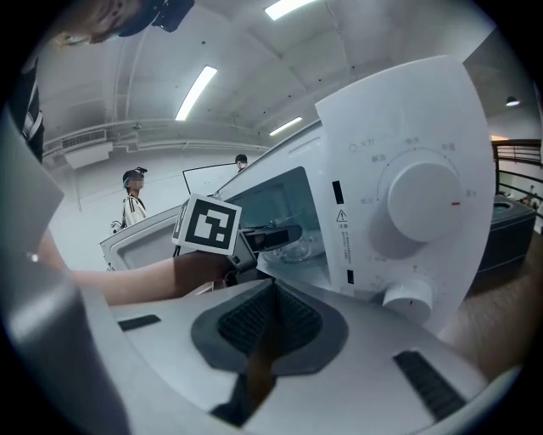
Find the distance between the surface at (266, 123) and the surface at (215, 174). 158.0 inches
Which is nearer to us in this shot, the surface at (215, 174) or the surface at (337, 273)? The surface at (337, 273)
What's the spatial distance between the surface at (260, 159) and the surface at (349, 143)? 5.1 inches
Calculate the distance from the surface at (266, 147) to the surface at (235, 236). 228.2 inches
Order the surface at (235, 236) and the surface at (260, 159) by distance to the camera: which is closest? The surface at (235, 236)
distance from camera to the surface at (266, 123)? 180.7 inches
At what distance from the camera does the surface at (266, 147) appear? 200.2 inches
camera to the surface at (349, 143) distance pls 2.5 inches
